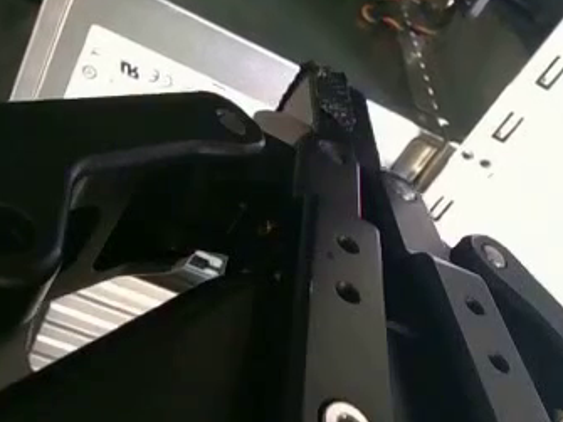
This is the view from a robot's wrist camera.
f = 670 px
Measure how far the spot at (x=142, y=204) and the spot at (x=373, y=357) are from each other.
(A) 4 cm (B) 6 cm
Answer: A
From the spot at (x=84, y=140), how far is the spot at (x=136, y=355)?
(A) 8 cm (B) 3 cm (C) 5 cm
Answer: B
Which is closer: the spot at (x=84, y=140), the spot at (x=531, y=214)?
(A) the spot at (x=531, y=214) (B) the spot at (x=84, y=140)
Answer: B
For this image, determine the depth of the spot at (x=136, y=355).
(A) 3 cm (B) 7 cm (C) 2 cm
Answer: B
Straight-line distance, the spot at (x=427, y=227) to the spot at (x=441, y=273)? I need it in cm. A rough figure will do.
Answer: 2 cm
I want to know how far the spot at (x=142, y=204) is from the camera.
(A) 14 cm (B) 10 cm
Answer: B
